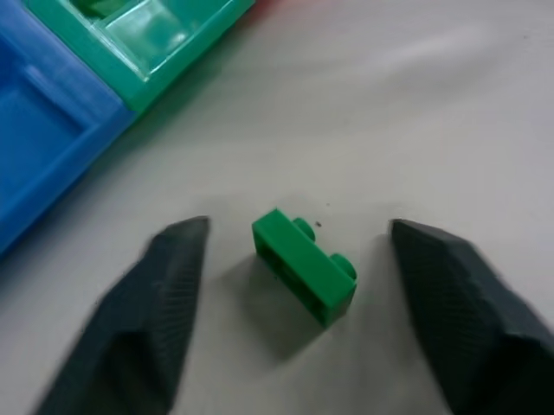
the spot at 157,55 observed depth = 12.7 cm
the block at pixel 305,265 depth (from camera) = 8.8 cm
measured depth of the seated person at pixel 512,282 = not in view
